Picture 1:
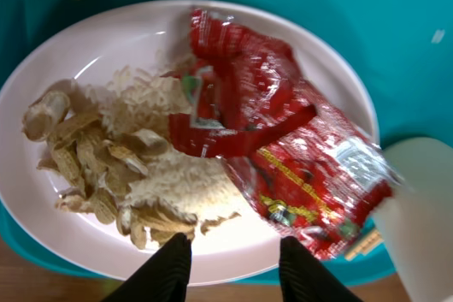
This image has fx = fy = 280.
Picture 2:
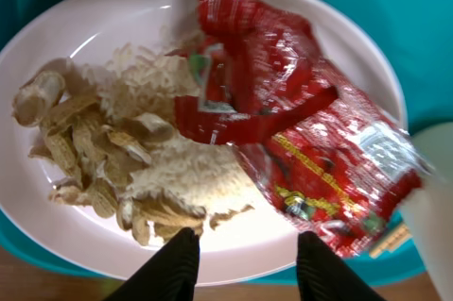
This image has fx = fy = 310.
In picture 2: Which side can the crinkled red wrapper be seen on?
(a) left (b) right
b
